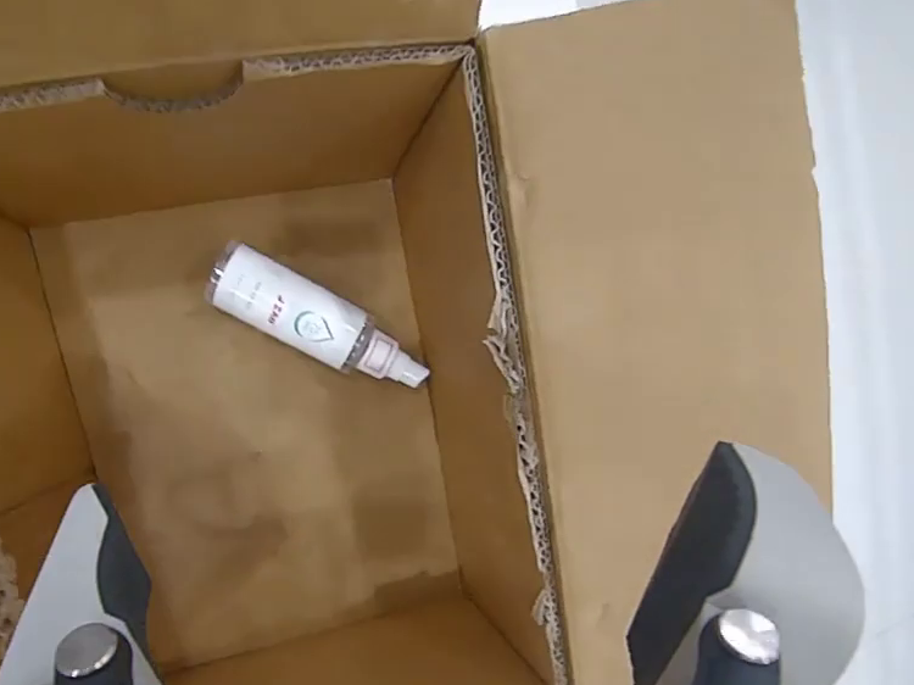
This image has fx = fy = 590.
Q: Cropping away the half of the image without the part of the box near x=109, y=34, which half would be kept, left or right?
A: left
Q: Moving the box near x=109, y=34 the greatest distance sideways to touch a side border, which border, left or right, would it touch?
A: right
